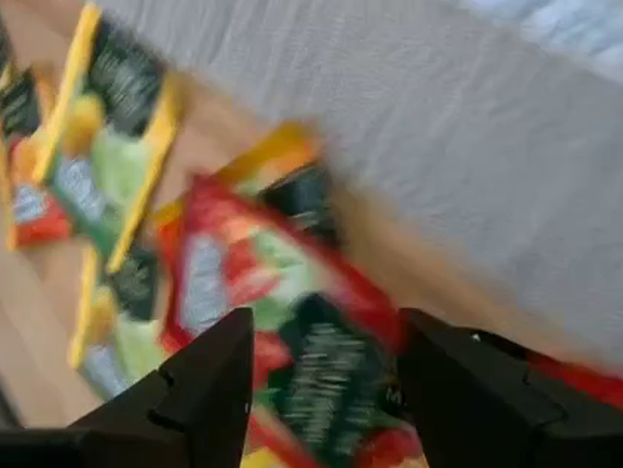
Query: Tell me which of the surface at (x=351, y=83) and the surface at (x=209, y=430) sits nearer to the lens. Use a full sentence.
Result: Depth-wise, of the surface at (x=351, y=83) and the surface at (x=209, y=430), the nearer is the surface at (x=209, y=430).
Query: Tell me which of the surface at (x=194, y=46) and the surface at (x=95, y=316) sits nearer to the lens. Use a full sentence.
Result: Depth-wise, of the surface at (x=194, y=46) and the surface at (x=95, y=316), the nearer is the surface at (x=194, y=46).
Query: Tell me which of the surface at (x=608, y=268) and the surface at (x=344, y=206) sits nearer to the lens. Use a full sentence.
Result: Depth-wise, of the surface at (x=608, y=268) and the surface at (x=344, y=206), the nearer is the surface at (x=608, y=268).
Query: Tell me if the surface at (x=249, y=67) is beyond 33 cm from the camera.
Result: no
